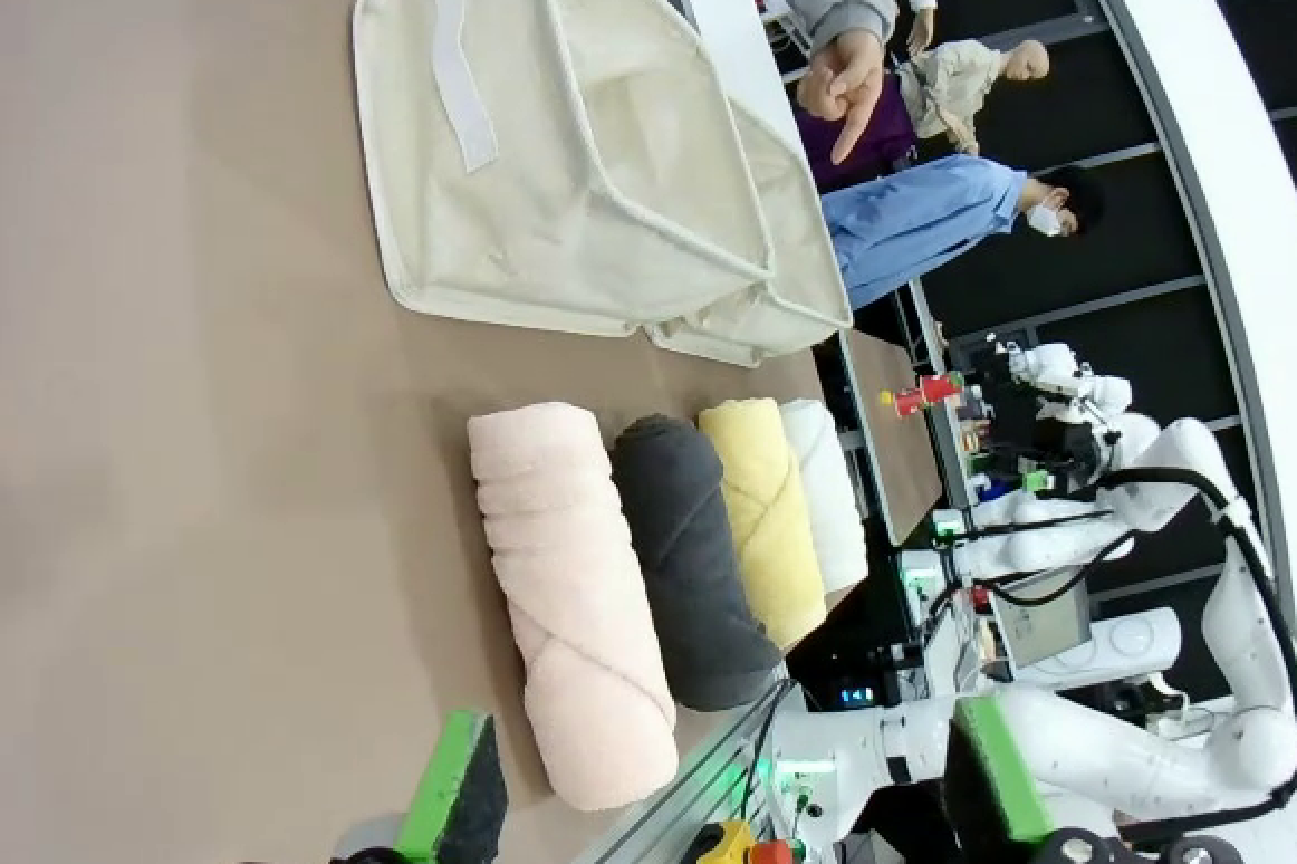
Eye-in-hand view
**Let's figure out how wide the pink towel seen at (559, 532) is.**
approx. 7.4 centimeters

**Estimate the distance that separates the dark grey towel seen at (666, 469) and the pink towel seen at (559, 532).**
approx. 14.7 centimeters

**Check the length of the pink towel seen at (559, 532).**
approx. 21.1 centimeters

